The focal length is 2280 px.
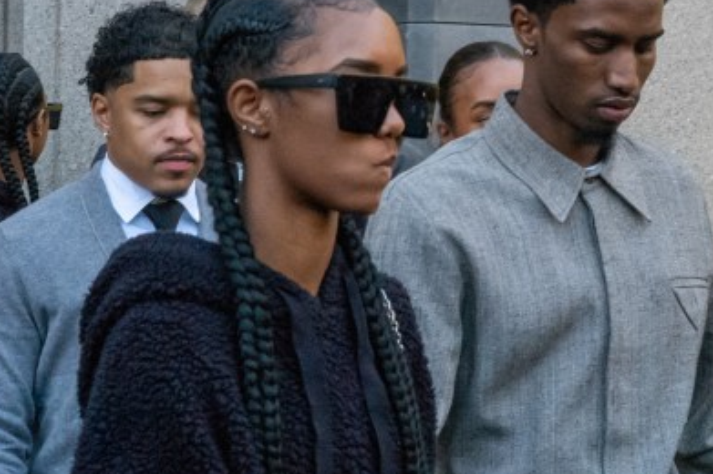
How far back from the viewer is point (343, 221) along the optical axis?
2825 millimetres

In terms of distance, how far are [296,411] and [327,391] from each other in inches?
2.3

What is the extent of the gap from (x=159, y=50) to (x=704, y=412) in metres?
1.45

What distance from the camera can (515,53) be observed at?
6819 mm

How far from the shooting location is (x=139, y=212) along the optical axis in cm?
464

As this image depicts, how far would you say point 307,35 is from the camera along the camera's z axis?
107 inches

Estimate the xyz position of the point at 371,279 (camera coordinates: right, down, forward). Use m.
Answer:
(0.02, 0.05, 2.81)

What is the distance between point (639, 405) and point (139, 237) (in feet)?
4.31

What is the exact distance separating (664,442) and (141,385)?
146 centimetres

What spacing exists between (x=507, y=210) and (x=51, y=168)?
7070 millimetres

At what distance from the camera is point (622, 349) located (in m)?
3.70

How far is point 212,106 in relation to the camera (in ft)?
9.06

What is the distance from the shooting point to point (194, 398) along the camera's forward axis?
2.51 m

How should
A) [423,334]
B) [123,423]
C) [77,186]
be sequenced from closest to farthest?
[123,423] < [423,334] < [77,186]

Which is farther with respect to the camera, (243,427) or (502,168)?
(502,168)

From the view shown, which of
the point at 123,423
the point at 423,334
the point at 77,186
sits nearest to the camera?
the point at 123,423

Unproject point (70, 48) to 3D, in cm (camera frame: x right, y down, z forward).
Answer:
(-133, -87, 1062)

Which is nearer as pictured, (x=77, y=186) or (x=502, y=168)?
(x=502, y=168)

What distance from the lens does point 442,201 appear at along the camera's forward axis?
3698 mm

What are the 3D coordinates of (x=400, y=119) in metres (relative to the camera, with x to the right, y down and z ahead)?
(0.05, -0.14, 2.72)

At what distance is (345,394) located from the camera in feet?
8.74

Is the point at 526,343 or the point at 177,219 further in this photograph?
the point at 177,219

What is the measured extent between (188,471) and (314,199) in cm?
38
